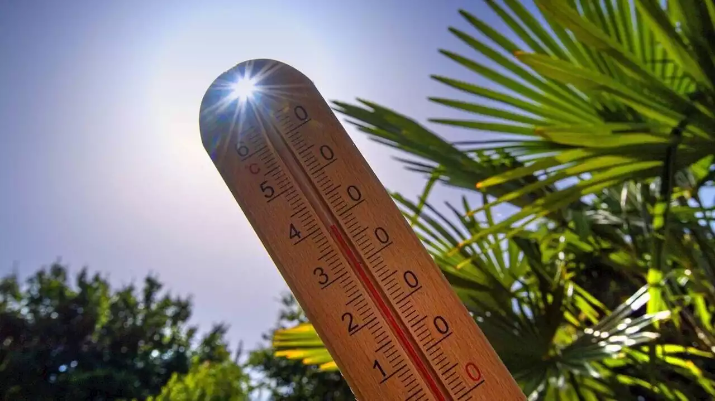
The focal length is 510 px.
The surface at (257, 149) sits 17.3 centimetres from the camera.
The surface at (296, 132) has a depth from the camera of 17.6 centimetres.
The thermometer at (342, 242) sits 16.5 centimetres from the camera.
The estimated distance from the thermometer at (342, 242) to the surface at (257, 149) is 4.3 centimetres.
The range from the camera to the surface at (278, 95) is 17.9 centimetres.
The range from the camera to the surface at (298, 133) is 17.6 centimetres.
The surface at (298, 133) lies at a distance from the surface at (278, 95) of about 1.6 centimetres.
